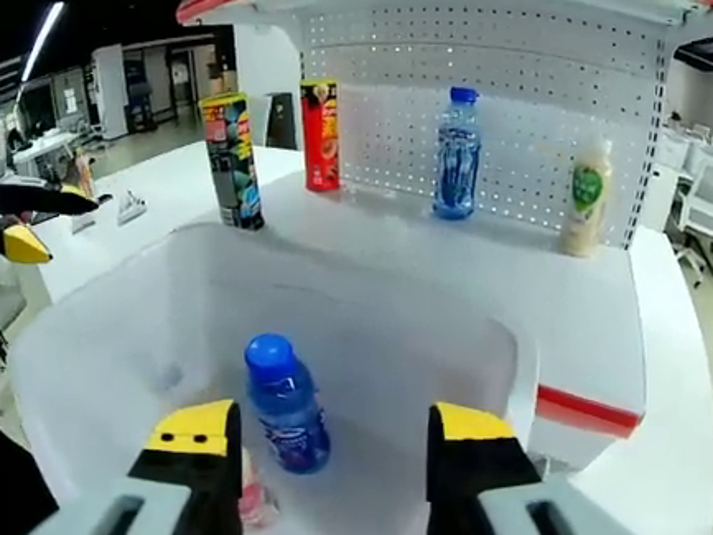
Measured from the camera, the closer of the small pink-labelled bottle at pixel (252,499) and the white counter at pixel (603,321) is the small pink-labelled bottle.
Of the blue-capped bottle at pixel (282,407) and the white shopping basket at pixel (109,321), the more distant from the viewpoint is the white shopping basket.
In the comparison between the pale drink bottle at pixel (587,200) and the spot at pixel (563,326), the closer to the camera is the spot at pixel (563,326).
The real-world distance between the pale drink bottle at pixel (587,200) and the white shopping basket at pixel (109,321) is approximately 0.62m.
